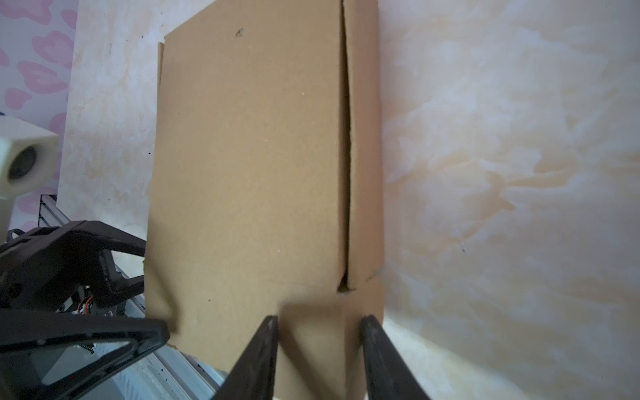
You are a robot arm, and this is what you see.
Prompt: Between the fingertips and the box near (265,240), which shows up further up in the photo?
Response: the box near (265,240)

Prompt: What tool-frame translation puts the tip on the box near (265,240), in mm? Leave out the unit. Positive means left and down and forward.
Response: +23, -24, +25

